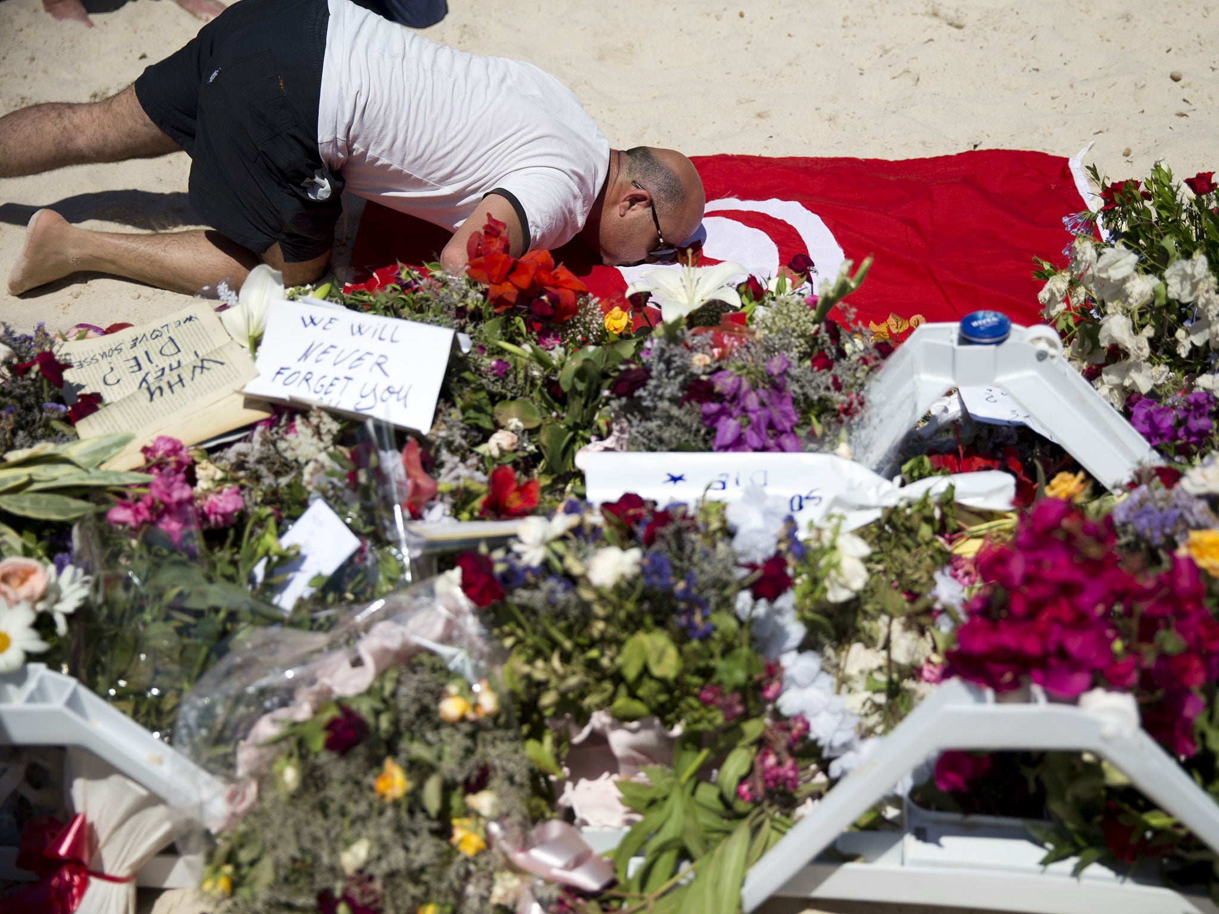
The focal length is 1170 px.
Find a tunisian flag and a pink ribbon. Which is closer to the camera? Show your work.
Tunisian flag: pixel (843, 217), depth ≈ 197.6 cm
Pink ribbon: pixel (559, 857), depth ≈ 104.5 cm
Comparison: 104.5 < 197.6
Answer: pink ribbon
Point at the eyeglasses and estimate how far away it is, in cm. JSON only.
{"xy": [659, 235], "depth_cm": 190.1}
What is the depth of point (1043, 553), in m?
0.963
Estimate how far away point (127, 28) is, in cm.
240.6
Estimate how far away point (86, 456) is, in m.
1.186
